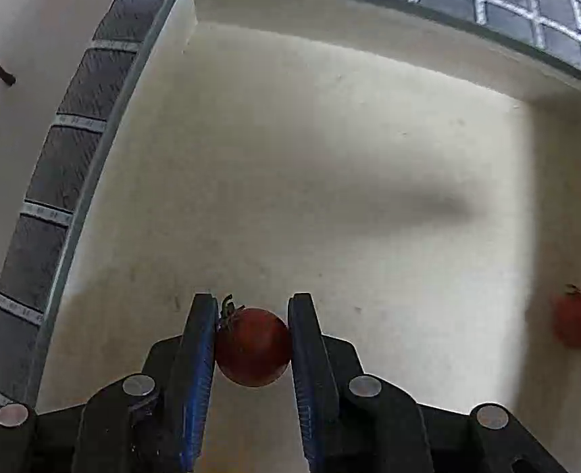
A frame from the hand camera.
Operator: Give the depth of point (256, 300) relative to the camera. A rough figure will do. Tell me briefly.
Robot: The depth of point (256, 300) is 14 centimetres.
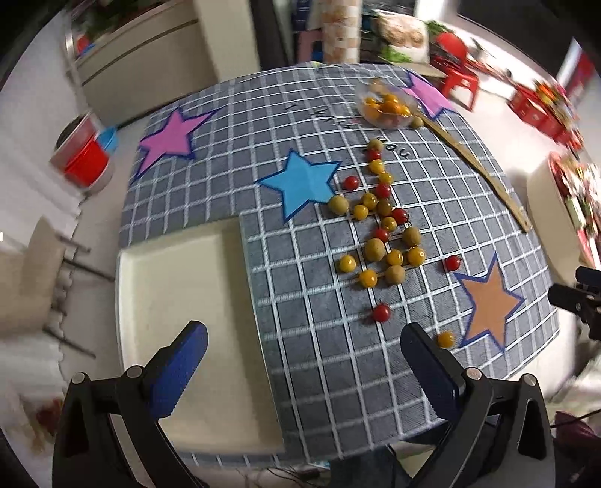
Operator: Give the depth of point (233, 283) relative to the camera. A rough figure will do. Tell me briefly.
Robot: The depth of point (233, 283) is 27 centimetres.
